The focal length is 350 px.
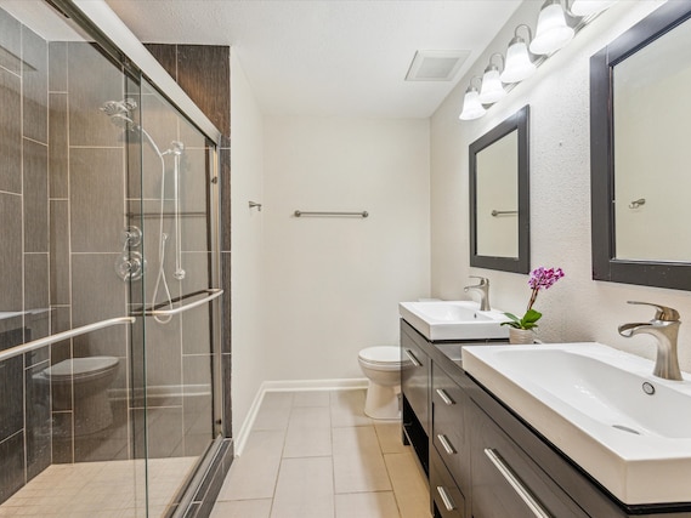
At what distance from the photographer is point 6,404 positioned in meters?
1.51

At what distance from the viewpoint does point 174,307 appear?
5.37 feet

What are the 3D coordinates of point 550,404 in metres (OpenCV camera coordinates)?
(0.42, 0.30, 0.74)

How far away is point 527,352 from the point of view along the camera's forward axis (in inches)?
45.9

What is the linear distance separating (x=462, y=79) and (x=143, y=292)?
232 centimetres

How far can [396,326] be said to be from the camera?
3.11 metres

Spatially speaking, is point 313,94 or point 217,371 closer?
point 217,371

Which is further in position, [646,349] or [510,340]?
[510,340]

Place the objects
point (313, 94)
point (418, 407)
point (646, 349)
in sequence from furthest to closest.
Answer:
point (313, 94) > point (418, 407) > point (646, 349)

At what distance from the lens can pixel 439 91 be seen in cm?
261

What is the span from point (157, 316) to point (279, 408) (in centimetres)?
156

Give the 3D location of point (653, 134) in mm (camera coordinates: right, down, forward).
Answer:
(904, -367, 1057)

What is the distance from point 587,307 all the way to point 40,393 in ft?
7.67

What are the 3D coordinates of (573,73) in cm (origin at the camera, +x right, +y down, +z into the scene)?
(87, -71, 137)

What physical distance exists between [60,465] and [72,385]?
1.16 ft

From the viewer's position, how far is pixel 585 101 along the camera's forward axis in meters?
1.31

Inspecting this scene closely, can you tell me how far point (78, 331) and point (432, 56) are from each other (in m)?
2.28

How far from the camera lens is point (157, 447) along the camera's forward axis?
1522 millimetres

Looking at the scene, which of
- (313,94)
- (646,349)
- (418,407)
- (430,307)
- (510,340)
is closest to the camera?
(646,349)

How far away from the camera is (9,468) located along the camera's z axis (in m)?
1.51

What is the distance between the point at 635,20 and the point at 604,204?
0.56m

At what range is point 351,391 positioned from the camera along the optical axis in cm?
303

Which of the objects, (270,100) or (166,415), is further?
(270,100)
